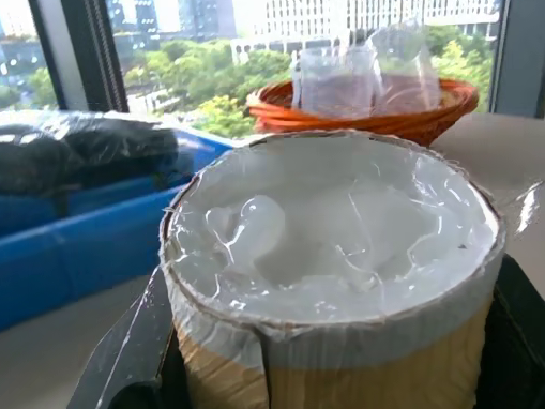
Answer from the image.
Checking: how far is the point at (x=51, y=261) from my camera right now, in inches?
10.4
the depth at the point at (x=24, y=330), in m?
0.253
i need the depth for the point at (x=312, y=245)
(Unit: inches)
2.6
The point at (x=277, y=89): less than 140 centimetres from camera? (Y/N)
Y.
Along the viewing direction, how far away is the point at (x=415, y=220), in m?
0.067
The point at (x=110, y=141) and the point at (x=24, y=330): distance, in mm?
190
